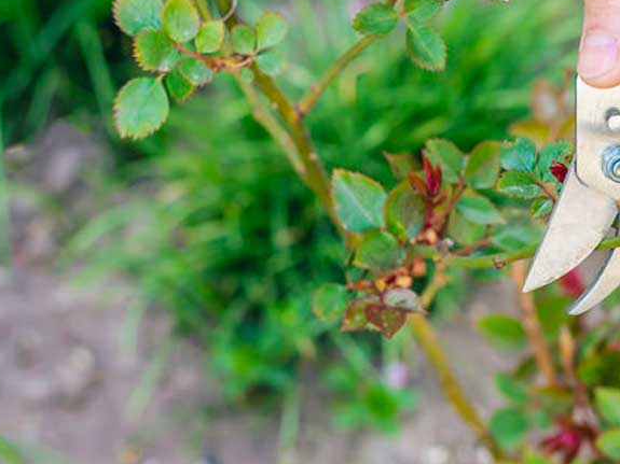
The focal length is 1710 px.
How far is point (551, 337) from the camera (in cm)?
70.8
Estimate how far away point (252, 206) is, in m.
0.910
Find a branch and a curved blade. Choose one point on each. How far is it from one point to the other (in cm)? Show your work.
Branch: pixel (452, 383), depth ~ 68.4 cm
Curved blade: pixel (569, 232), depth ~ 55.1 cm
Difference across the image ~ 8.0 cm
Depth difference = 68.4 - 55.1 = 13.3 cm
Total distance = sqrt(difference across the image**2 + depth difference**2) = sqrt(8.0**2 + 13.3**2) = 15.5 cm
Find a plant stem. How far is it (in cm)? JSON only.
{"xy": [225, 6], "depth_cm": 56.7}
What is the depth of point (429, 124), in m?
0.920
